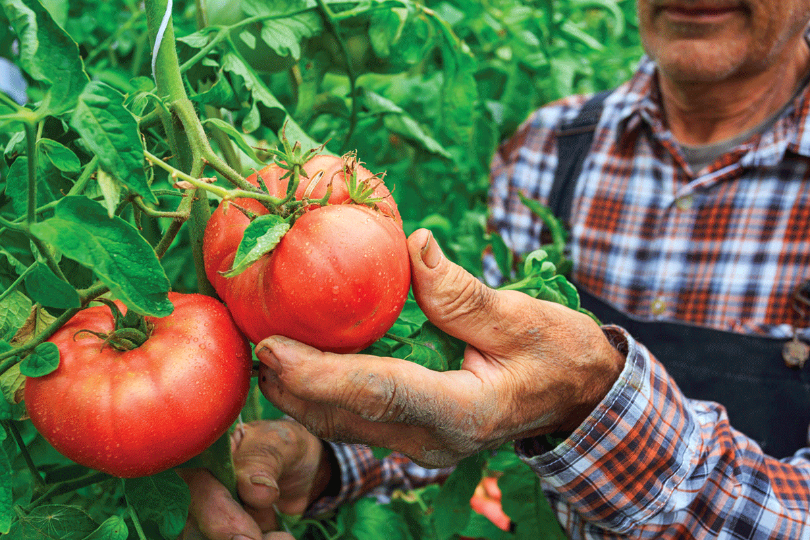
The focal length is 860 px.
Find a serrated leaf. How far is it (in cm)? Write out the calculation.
Pixel: (109, 252)
Opposite edges: (55, 209), (171, 306)
Span in the image = √((171 − 55)² + (306 − 209)²) = 151 px
Physical span ≈ 6.1 cm
Distance = focal length × physical span ÷ span in the image = 860 × 6.1 ÷ 151 = 34.7 cm
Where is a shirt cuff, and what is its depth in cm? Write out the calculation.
Pixel: (622, 446)
Opposite edges: (578, 514), (667, 374)
Span in the image = √((667 − 578)² + (514 − 374)²) = 166 px
Physical span ≈ 10.0 cm
Distance = focal length × physical span ÷ span in the image = 860 × 10.0 ÷ 166 = 51.8 cm
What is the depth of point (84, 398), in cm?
37.2
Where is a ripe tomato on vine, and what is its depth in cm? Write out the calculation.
Pixel: (142, 386)
Opposite edges: (33, 422), (248, 352)
Span in the image = √((248 − 33)² + (422 − 352)²) = 226 px
Physical span ≈ 10.0 cm
Distance = focal length × physical span ÷ span in the image = 860 × 10.0 ÷ 226 = 38.1 cm
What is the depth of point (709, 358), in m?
0.73
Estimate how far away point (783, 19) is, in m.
0.72
